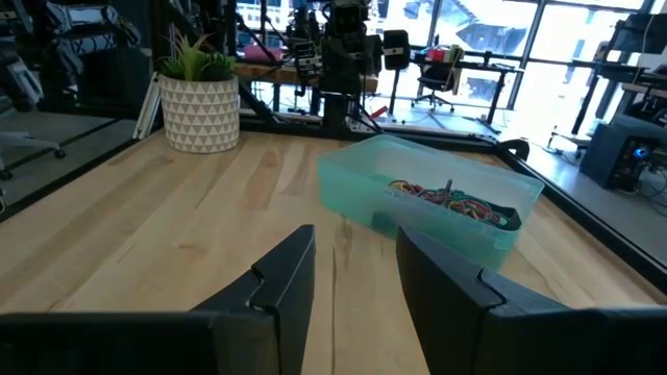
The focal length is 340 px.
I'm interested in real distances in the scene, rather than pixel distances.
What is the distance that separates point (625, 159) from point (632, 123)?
33.5 centimetres

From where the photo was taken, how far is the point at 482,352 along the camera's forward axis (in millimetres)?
61

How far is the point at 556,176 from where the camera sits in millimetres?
3175

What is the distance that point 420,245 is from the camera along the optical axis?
0.294 feet

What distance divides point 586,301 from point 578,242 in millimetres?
134

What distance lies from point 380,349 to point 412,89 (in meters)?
4.563

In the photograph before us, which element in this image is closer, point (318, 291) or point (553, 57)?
point (318, 291)

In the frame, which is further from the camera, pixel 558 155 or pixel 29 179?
pixel 558 155

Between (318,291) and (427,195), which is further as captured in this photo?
(427,195)

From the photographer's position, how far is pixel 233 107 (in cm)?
60.2

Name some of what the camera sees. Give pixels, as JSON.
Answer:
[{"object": "bin", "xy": [429, 196]}]

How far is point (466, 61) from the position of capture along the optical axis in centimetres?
401.0

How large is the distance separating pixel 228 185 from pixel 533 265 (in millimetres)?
408

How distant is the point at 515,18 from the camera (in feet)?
13.758

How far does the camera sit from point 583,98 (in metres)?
3.962

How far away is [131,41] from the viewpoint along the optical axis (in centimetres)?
85.6

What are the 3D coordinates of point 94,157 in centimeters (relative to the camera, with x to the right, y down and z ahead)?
(-38.6, -4.6, 54.6)

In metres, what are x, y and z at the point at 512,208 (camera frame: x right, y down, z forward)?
(0.243, 0.031, 0.455)
